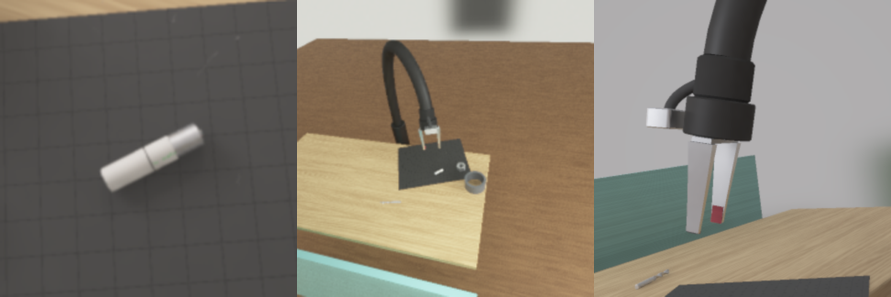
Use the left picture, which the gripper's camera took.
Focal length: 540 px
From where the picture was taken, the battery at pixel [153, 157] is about 22.5 centimeters away.
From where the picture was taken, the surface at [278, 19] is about 24.0 centimeters away.
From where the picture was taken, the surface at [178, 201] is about 23.3 centimeters away.
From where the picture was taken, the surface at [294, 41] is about 23.8 centimeters away.
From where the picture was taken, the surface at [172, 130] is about 23.7 centimeters away.
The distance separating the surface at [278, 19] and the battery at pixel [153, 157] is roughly 8.5 centimeters.
